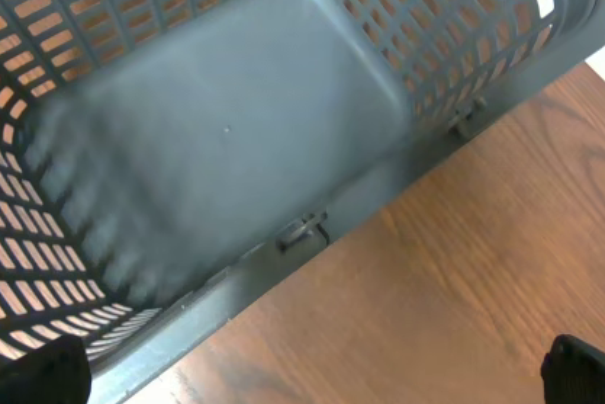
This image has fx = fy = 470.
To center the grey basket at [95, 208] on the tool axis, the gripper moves 214 millimetres left and 141 millimetres down.
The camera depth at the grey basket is 461 millimetres.
